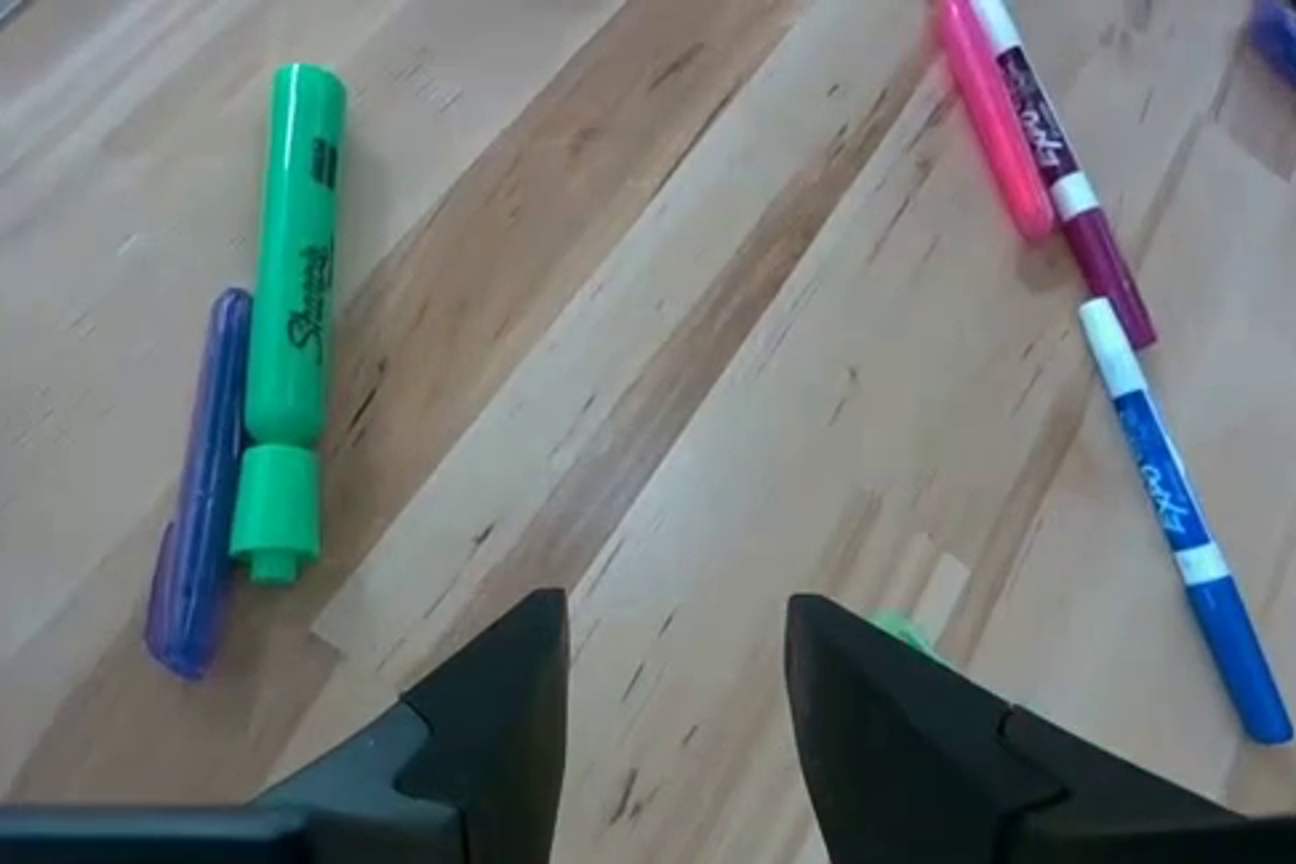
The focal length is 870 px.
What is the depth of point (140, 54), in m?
0.216
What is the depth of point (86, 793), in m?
0.174
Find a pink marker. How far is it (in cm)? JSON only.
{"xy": [996, 124], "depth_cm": 27.4}
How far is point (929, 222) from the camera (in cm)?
26.5
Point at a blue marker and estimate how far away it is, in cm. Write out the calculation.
Pixel: (1214, 598)
Edge pixels: (1087, 301), (1276, 743)
Span in pixels = sqrt((1276 - 1087)**2 + (743 - 301)**2) = 481 px
True span ~ 13.7 cm
Distance from the camera = focal length * true span / span in pixels = 870 * 13.7 / 481 = 24.8 cm
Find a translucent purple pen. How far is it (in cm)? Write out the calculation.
Pixel: (190, 577)
Edge pixels: (175, 671), (240, 292)
Span in pixels = sqrt((240 - 175)**2 + (671 - 292)**2) = 385 px
True span ~ 8.7 cm
Distance from the camera = focal length * true span / span in pixels = 870 * 8.7 / 385 = 19.7 cm
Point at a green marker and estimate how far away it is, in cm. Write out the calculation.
Pixel: (273, 542)
Edge pixels: (253, 322), (328, 326)
Span in pixels = sqrt((328 - 253)**2 + (326 - 322)**2) = 75 px
True span ~ 1.6 cm
Distance from the camera = focal length * true span / span in pixels = 870 * 1.6 / 75 = 18.6 cm
